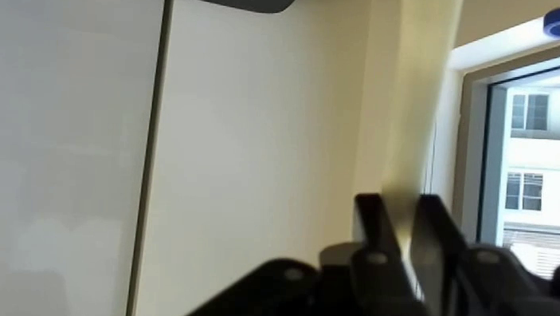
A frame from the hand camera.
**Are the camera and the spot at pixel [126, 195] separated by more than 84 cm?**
yes

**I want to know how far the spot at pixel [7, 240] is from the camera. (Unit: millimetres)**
~1356 mm

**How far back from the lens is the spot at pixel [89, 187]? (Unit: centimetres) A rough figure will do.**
~144 cm

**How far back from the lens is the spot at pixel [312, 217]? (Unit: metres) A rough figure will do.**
~1.62 m

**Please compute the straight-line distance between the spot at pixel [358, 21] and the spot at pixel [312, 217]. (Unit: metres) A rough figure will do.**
~0.60 m

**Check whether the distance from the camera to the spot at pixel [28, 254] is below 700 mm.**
no

